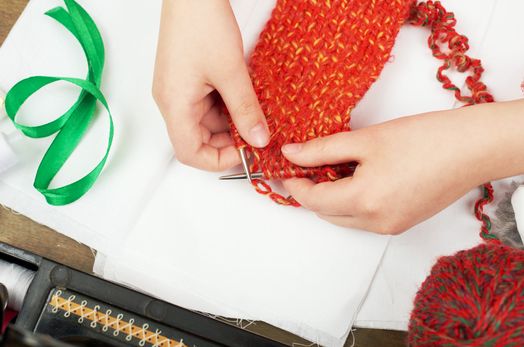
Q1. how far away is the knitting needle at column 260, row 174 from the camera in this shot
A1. around 27 cm

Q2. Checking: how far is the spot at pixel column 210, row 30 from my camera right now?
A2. around 24 cm

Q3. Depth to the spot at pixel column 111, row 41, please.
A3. around 31 cm

